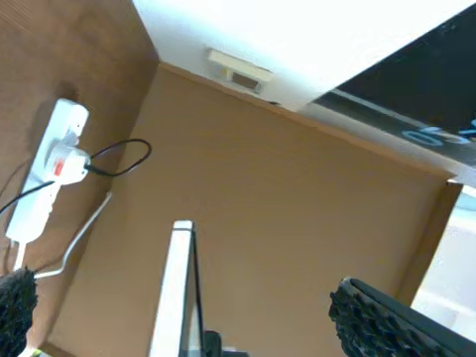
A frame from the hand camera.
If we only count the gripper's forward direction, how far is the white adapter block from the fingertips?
30 centimetres along the approach axis.
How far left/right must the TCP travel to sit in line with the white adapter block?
That's 22 centimetres left.
